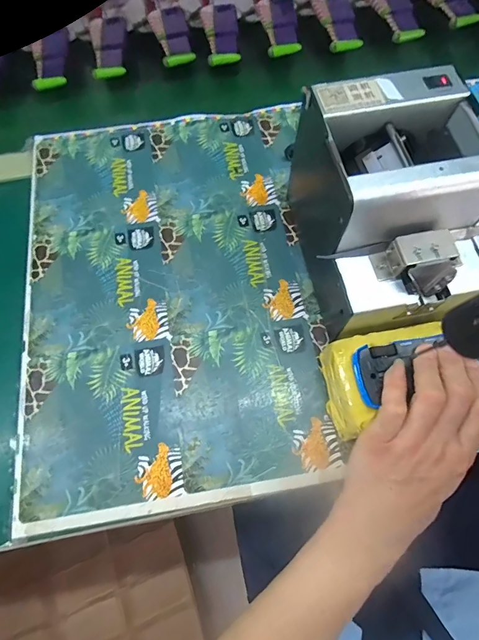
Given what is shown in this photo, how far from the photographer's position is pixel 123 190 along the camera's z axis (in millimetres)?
440

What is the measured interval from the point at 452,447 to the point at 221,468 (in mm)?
186

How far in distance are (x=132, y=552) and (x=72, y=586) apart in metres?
0.158

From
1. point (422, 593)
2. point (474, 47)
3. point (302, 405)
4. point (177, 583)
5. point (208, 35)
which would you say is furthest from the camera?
point (177, 583)

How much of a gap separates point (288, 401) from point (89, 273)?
0.817 feet

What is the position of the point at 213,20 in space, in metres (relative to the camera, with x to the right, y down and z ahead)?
(-0.037, -0.429, 0.526)

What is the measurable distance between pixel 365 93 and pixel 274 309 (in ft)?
0.659

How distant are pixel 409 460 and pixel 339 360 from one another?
0.092m

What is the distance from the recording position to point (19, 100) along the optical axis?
20.98 inches

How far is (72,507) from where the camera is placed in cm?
31.3

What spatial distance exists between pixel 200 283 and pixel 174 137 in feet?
0.699

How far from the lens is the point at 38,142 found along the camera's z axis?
1.529ft

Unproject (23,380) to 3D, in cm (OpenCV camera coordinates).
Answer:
(-20.9, 5.9, 35.4)

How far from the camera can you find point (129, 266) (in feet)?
1.316

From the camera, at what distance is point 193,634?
784 mm

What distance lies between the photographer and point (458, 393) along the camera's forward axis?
26.3cm

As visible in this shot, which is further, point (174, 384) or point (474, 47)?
point (474, 47)

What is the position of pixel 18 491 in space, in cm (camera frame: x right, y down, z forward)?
(-19.1, 14.8, 31.7)

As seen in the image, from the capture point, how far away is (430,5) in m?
0.556

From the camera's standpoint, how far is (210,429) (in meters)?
0.337

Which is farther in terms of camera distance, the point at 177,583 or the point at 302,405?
the point at 177,583

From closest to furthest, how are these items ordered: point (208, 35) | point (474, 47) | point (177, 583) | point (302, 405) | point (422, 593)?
point (302, 405) < point (422, 593) < point (208, 35) < point (474, 47) < point (177, 583)

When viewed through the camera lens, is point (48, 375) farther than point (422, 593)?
No
